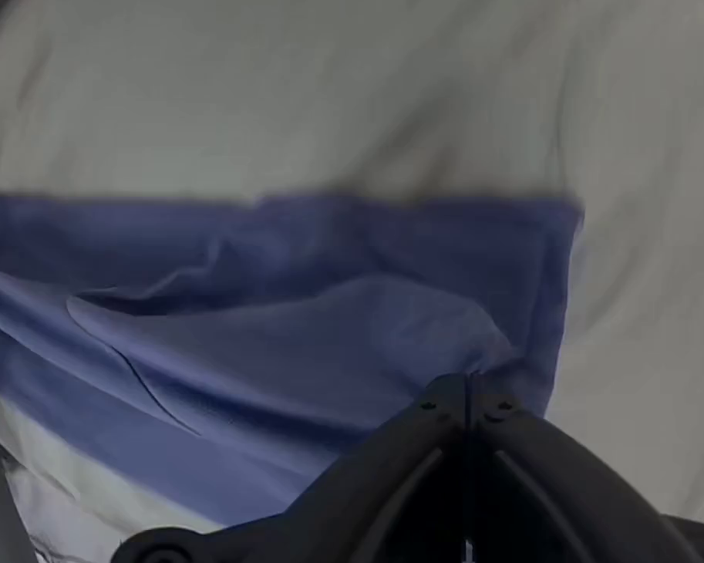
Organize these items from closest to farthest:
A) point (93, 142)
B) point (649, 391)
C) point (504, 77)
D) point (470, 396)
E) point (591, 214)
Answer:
point (470, 396) < point (649, 391) < point (591, 214) < point (504, 77) < point (93, 142)

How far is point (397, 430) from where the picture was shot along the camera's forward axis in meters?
0.087

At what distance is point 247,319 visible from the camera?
26.0 centimetres

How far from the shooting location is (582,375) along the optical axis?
0.596 ft

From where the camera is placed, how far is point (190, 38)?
1.120ft

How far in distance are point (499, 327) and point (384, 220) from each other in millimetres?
82

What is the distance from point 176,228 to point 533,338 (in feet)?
0.751

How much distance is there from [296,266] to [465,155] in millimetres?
114

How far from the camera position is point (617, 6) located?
213 millimetres

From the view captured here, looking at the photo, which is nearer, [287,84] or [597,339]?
[597,339]

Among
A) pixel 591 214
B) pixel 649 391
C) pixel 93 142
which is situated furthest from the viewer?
pixel 93 142

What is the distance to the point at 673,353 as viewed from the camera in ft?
0.548

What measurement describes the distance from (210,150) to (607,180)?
9.98 inches

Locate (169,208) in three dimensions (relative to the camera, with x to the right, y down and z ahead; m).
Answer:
(-0.128, -0.045, 0.290)

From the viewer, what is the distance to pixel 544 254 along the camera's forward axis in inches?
7.86

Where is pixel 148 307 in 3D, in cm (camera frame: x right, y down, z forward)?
(-13.8, 2.2, 28.4)

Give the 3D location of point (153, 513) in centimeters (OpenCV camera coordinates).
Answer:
(-14.4, 16.2, 26.8)

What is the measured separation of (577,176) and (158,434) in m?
0.303

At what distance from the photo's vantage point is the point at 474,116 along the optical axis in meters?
0.230

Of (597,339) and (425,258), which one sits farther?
(425,258)

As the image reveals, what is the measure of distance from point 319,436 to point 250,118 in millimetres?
205

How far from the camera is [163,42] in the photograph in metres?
0.356
